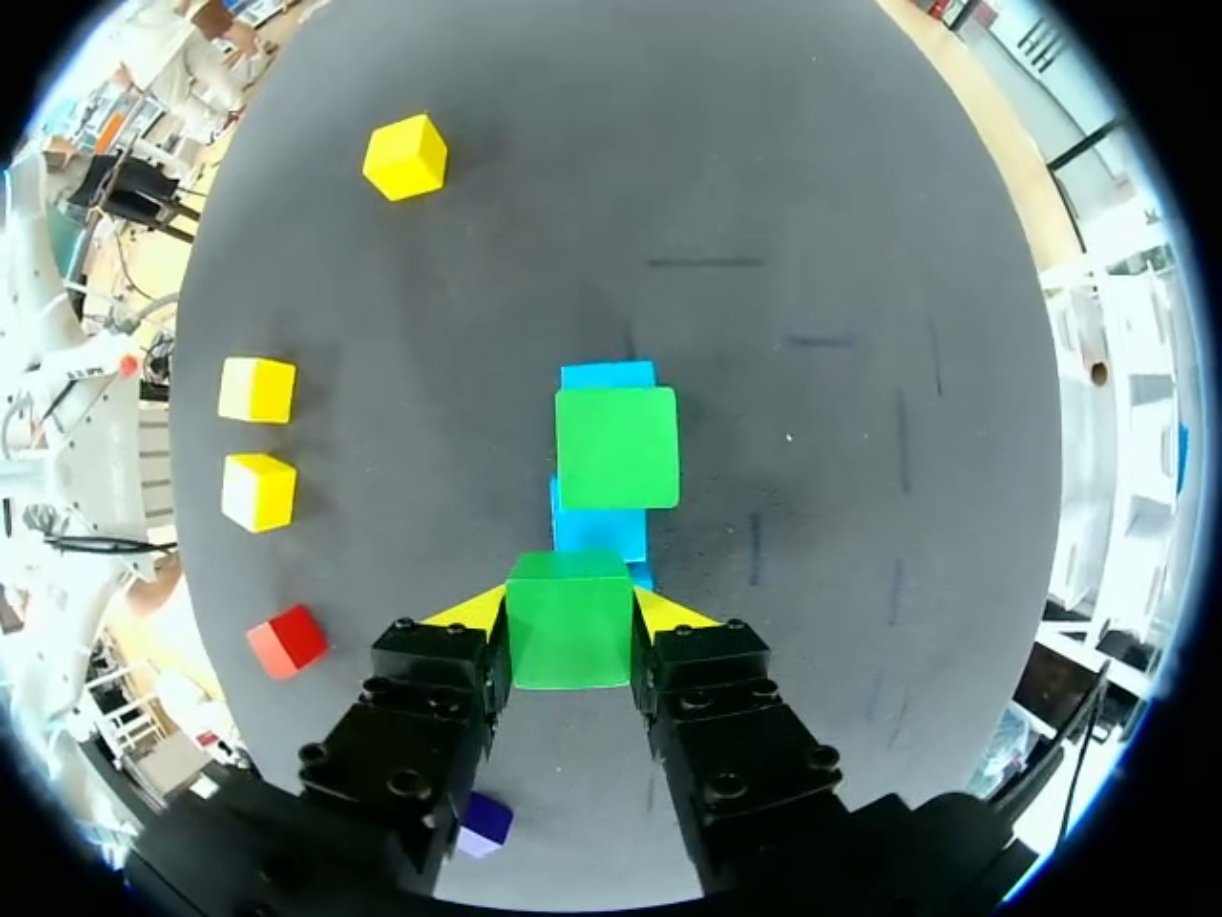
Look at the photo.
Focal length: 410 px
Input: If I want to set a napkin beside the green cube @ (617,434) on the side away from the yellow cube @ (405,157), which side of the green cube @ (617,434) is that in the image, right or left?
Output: right
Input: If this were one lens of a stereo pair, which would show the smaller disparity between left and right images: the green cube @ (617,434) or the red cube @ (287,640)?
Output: the red cube
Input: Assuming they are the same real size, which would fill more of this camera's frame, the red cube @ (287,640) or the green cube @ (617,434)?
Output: the green cube
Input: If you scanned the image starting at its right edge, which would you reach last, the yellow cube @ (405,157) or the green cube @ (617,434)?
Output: the yellow cube
